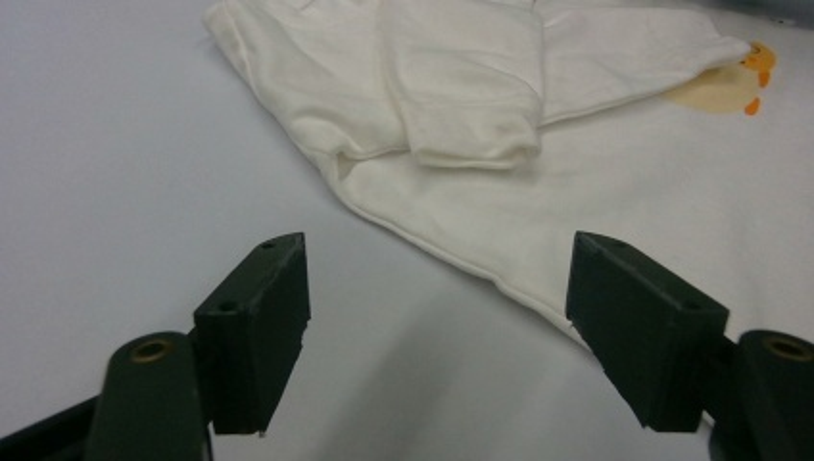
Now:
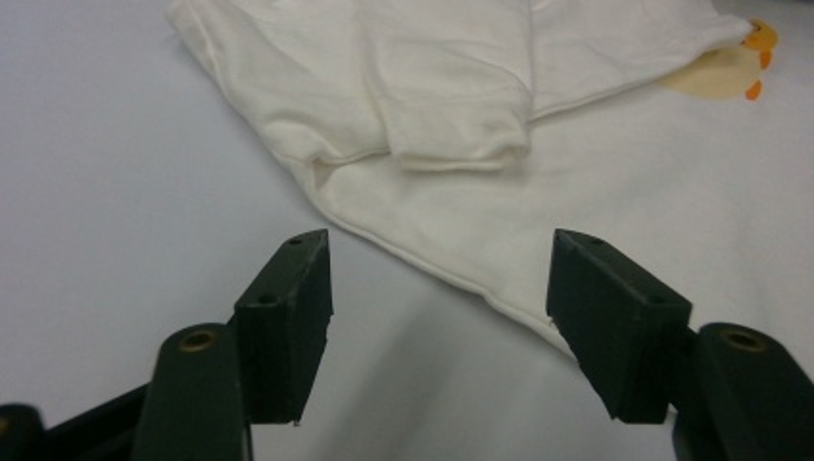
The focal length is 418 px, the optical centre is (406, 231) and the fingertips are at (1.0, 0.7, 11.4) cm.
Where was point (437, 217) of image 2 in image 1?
[451, 209]
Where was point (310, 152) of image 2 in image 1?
[334, 146]
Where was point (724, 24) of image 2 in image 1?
[725, 44]
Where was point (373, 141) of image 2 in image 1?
[393, 138]
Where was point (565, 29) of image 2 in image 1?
[575, 45]
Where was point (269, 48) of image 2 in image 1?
[297, 53]
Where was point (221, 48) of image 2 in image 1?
[253, 50]
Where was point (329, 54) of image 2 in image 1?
[353, 60]
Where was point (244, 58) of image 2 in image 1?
[275, 60]
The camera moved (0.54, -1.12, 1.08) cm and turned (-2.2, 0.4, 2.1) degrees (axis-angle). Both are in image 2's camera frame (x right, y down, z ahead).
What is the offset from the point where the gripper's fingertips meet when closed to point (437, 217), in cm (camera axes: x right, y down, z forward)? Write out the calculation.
Match in image 1: (451, 209)
Lens distortion: small
Without the rotation = (451, 209) rotated by (2.2, -0.4, -2.1) degrees = (447, 191)
Shift in y = 191 - 217 = -26 px
Pixels from centre = 191 - 231 = -40 px
Depth = (focal length * move down - pixels from centre * move ahead) / shift = (418 * (-1.12) - (-40) * 1.08) / (-26) = (-468.16 - (-43.2)) / (-26) = -424.96 / (-26) = 16.3 cm
Right of the camera = (x - centre x) * depth / focal length = (437 - 406) * 16.3 / 418 = 1.2 cm
Down from the camera = (y - centre y) * depth / focal length = (217 - 231) * 16.3 / 418 = -0.5 cm
Offset = (right, down, depth) - fingertips = (1.2, -0.5, 16.3) - (1.0, 0.7, 11.4) = (0.2, -1.2, 4.9) cm
Between the fingers? no
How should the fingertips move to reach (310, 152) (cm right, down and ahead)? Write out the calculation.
Match in image 1: (334, 146)
Lens distortion: small
Without the rotation = (334, 146) rotated by (2.2, -0.4, -2.1) degrees = (327, 132)
Shift in y = 132 - 152 = -20 px
Pixels from centre = 132 - 231 = -99 px
Depth = (focal length * move down - pixels from centre * move ahead) / shift = (418 * (-1.12) - (-99) * 1.08) / (-20) = (-468.16 - (-106.92)) / (-20) = -361.24 / (-20) = 18.1 cm
Right of the camera = (x - centre x) * depth / focal length = (310 - 406) * 18.1 / 418 = -4.2 cm
Down from the camera = (y - centre y) * depth / focal length = (152 - 231) * 18.1 / 418 = -3.4 cm
Offset = (right, down, depth) - fingertips = (-4.2, -3.4, 18.1) - (1.0, 0.7, 11.4) = (-5.2, -4.1, 6.7) cm
Between the fingers? no
